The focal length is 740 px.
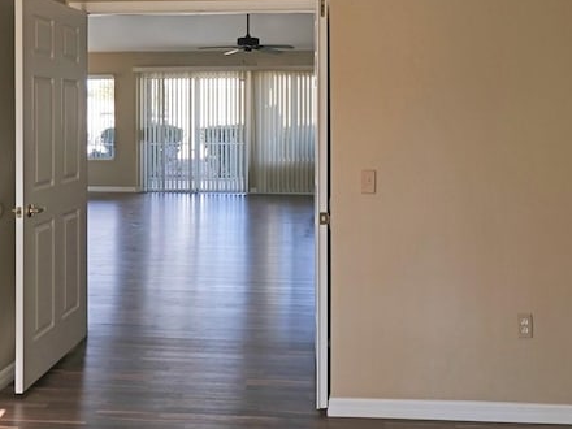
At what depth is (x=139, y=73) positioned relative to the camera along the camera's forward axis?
14.5 metres

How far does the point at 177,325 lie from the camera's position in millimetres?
4941

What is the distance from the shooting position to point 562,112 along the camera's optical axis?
123 inches

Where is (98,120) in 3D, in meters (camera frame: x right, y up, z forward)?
(-3.70, 1.86, 14.92)

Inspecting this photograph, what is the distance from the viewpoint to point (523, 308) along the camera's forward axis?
319 cm

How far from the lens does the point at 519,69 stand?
3.14m

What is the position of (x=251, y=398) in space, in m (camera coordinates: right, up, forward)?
(-0.16, -0.88, 3.57)

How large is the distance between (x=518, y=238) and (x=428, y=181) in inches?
18.3

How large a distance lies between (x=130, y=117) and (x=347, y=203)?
12.0m

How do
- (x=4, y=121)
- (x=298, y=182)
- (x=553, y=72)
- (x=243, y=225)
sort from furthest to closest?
(x=298, y=182) > (x=243, y=225) > (x=4, y=121) > (x=553, y=72)

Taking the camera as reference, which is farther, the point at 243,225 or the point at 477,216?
the point at 243,225

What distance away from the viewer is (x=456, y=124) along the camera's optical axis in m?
3.19

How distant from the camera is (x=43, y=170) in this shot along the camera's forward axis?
12.4 ft

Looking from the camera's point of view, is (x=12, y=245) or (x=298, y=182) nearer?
(x=12, y=245)

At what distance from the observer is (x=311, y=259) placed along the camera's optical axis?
7.34m

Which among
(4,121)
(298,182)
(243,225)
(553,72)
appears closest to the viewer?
(553,72)

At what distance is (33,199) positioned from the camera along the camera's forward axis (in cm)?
363

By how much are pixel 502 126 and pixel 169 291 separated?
350 cm

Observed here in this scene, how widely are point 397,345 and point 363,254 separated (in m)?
0.43

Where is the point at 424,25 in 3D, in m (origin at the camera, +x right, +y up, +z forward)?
(0.60, 0.82, 3.18)

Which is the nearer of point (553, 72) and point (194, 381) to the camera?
point (553, 72)

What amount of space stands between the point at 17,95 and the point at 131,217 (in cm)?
738

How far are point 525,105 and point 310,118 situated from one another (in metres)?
11.2
